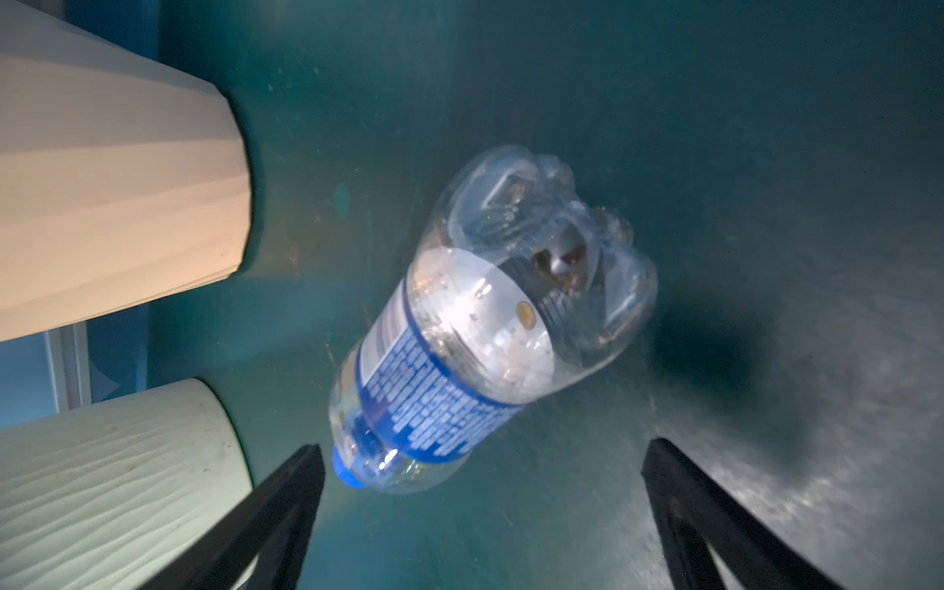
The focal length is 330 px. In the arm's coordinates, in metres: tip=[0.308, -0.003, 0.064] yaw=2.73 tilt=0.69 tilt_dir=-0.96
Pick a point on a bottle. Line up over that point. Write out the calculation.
Bottle: at (490, 327)
Where the gripper would land: (483, 446)
Offset right in the image ≈ 0.009 m
Offset up in the image ≈ 0.039 m
Image right, in the arm's axes = (cos(yaw), sin(yaw)) = (cos(2.73), sin(2.73)) = (-0.916, 0.400)
Image up, in the arm's axes = (-sin(yaw), cos(yaw)) = (-0.400, -0.916)
Move = offset right × image right + offset up × image up = 0.009 × (-0.916, 0.400) + 0.039 × (-0.400, -0.916) = (-0.024, -0.032) m
Goal = tip + move = (0.308, -0.003) + (-0.024, -0.032) = (0.284, -0.035) m
Distance to move = √((-0.024)² + (-0.032)²) = 0.040 m
Lined up before moving (within 0.02 m)? 0.040 ≥ 0.02, so no
